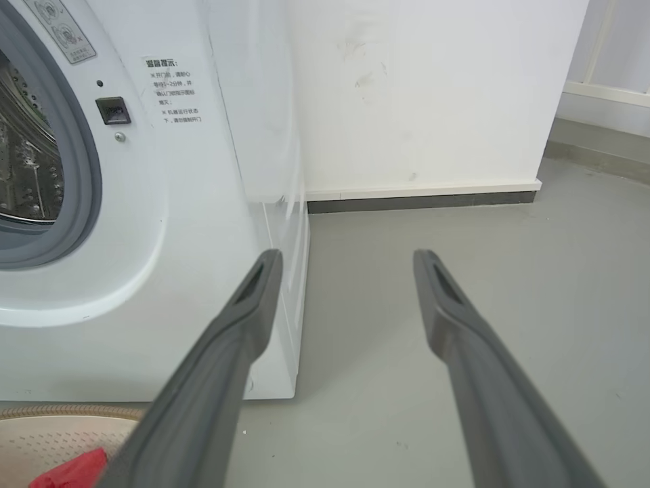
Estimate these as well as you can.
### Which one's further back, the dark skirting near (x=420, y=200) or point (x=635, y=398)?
The dark skirting near (x=420, y=200).

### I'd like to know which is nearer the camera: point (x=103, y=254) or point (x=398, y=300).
Point (x=103, y=254).

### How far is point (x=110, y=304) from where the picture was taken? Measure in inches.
16.4 inches.

